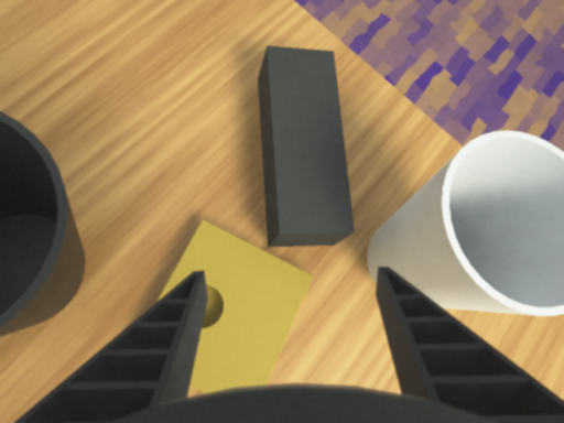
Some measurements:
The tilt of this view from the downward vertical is 20 degrees.
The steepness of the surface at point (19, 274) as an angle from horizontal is 0 degrees.
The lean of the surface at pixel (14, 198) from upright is 8 degrees.
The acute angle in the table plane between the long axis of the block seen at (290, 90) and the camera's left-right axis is 86 degrees.
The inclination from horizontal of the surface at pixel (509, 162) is 83 degrees.
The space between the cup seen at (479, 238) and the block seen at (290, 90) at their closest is 1.8 centimetres.
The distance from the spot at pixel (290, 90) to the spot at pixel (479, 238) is 13.8 centimetres.
